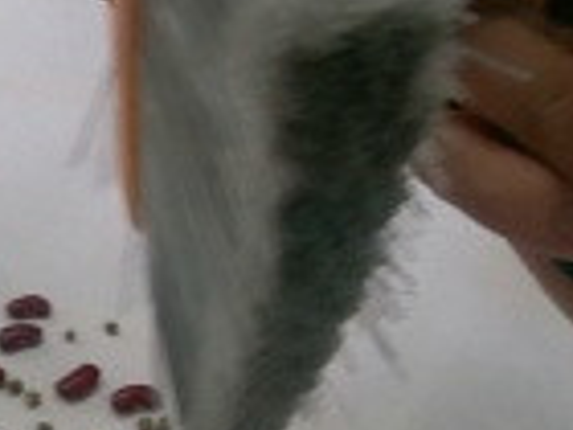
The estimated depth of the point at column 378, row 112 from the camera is 82 mm.
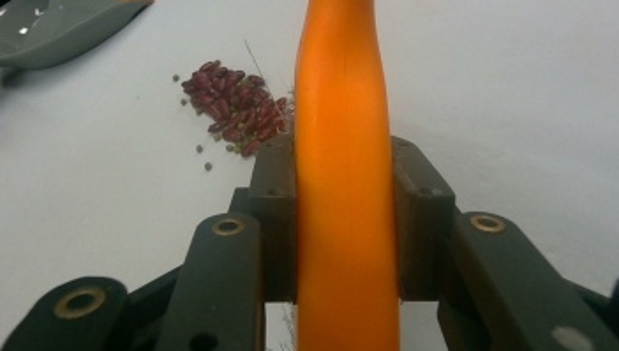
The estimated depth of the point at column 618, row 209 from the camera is 166 mm.
